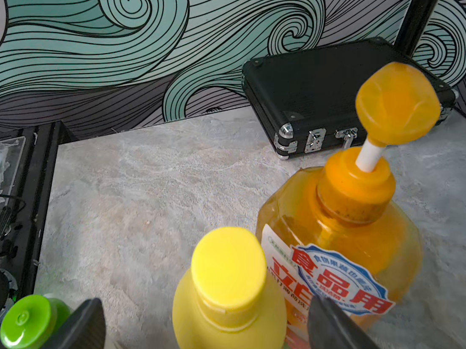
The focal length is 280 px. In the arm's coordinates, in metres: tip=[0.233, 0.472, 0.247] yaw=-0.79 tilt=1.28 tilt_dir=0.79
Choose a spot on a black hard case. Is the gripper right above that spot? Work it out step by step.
Black hard case: pixel (301, 87)
Going straight down, the gripper lands at: (203, 334)
Error right in the picture ≈ 0.159 m
Error up in the picture ≈ 0.384 m
Picture right, in the arm's axes = (cos(yaw), sin(yaw)) = (cos(-0.79), sin(-0.79)) = (0.704, -0.710)
Picture up, in the arm's axes = (-sin(yaw), cos(yaw)) = (0.710, 0.704)
Move = error right × picture right + error up × picture up = 0.159 × (0.704, -0.710) + 0.384 × (0.710, 0.704) = (0.385, 0.157) m
New position = tip + move = (0.233, 0.472) + (0.385, 0.157) = (0.618, 0.629) m
Distance to move = √(0.385² + 0.157²) = 0.416 m
Lined up (within 0.02 m)? 0.416 ≥ 0.02, so no
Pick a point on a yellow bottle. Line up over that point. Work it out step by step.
Yellow bottle: pixel (341, 244)
Going straight down, the gripper lands at: (203, 334)
Error right in the picture ≈ 0.072 m
Error up in the picture ≈ 0.044 m
Picture right, in the arm's axes = (cos(yaw), sin(yaw)) = (cos(-0.79), sin(-0.79)) = (0.704, -0.710)
Picture up, in the arm's axes = (-sin(yaw), cos(yaw)) = (0.710, 0.704)
Move = error right × picture right + error up × picture up = 0.072 × (0.704, -0.710) + 0.044 × (0.710, 0.704) = (0.082, -0.020) m
New position = tip + move = (0.233, 0.472) + (0.082, -0.020) = (0.315, 0.452) m
Distance to move = √(0.082² + (-0.020)²) = 0.084 m
Lined up before the move (within 0.02 m)? 0.084 ≥ 0.02, so no
